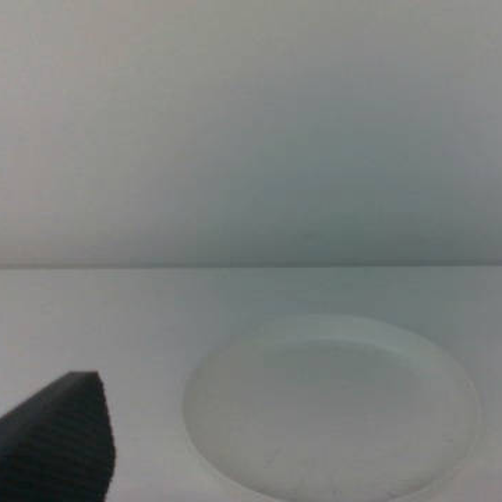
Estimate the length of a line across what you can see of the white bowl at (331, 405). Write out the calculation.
True size ~ 18.6 cm
Edges: (183, 408), (478, 408)
Size in pixels = 478 - 183 = 295 px
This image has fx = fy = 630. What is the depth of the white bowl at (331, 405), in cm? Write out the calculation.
Depth = focal length * true size / size in pixels = 630 * 18.6 / 295 = 39.7 cm
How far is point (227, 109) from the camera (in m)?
0.58
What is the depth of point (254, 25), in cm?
55.1
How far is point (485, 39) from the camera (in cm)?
57.4
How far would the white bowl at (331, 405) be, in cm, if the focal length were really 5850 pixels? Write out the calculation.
Depth = focal length * true size / size in pixels = 5850 * 18.6 / 295 = 368.8 cm
